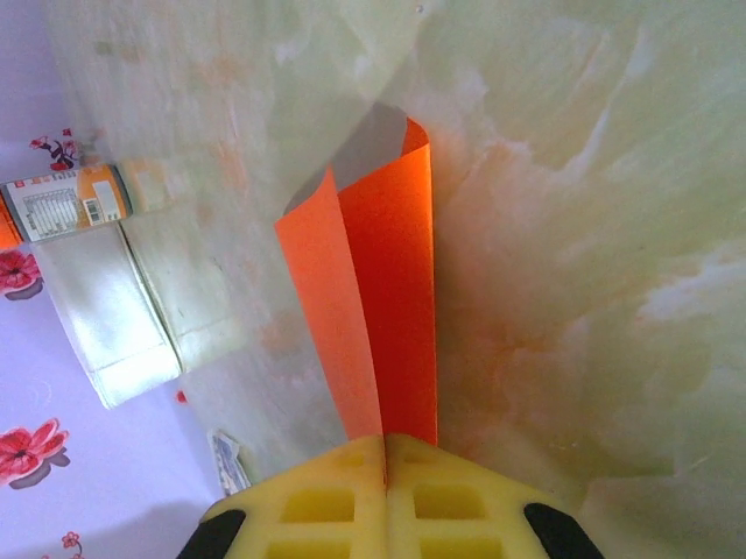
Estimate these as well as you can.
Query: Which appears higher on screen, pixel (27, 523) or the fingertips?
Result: the fingertips
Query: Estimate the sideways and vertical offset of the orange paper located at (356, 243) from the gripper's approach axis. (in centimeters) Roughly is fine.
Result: left: 1 centimeter; up: 4 centimeters
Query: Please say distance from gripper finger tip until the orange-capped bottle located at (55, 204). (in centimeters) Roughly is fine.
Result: 41 centimeters
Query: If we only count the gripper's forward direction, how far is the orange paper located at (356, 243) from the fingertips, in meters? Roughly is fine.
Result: 0.03 meters
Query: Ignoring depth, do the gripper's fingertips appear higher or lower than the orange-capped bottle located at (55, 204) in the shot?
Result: lower
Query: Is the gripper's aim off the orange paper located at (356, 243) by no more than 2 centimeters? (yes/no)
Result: no
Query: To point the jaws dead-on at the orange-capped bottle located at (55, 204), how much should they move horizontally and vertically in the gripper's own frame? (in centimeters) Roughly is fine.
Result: left: 28 centimeters; down: 3 centimeters
